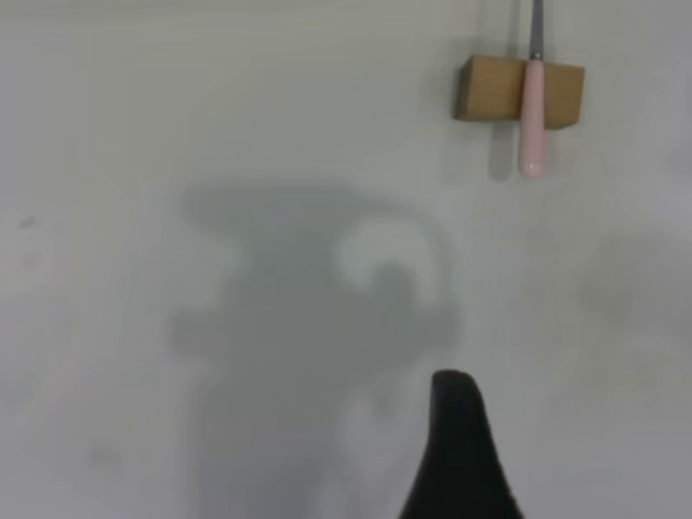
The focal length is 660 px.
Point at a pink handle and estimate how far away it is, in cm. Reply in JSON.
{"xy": [532, 141], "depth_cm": 36.3}
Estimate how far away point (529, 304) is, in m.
0.401
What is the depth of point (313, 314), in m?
0.395
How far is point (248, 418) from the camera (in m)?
0.394
